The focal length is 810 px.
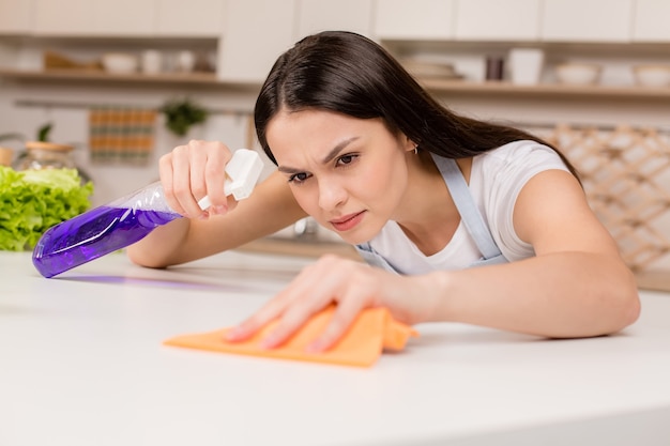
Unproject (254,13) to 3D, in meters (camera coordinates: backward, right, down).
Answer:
(-3.80, -0.38, -0.99)

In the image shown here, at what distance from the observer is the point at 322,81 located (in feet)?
3.40

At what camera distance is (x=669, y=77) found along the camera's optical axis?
128 inches

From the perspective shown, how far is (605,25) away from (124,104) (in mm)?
2475

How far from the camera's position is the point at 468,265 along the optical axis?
1.28 meters

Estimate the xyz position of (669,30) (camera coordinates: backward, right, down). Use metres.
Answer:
(-3.20, 1.33, -0.77)

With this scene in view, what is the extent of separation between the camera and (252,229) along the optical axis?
1.47 m

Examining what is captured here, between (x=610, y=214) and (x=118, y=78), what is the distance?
2.49 metres

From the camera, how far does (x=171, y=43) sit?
4.19m

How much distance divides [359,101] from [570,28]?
2566mm

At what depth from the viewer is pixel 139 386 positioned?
460 mm

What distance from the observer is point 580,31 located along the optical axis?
3318mm

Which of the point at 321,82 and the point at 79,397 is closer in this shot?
the point at 79,397

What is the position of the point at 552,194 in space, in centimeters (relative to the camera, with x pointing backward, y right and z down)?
(-99, 27, -4)

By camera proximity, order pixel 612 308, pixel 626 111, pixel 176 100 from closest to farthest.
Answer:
1. pixel 612 308
2. pixel 626 111
3. pixel 176 100

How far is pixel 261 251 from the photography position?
10.1 feet

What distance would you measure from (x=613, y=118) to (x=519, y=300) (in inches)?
120

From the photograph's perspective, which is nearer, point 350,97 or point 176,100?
point 350,97

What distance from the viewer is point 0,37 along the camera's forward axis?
440 centimetres

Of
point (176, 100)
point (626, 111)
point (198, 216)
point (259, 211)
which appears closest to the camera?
point (198, 216)

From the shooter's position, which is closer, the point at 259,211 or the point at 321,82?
the point at 321,82

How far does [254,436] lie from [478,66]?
350 centimetres

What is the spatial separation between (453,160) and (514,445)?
860 mm
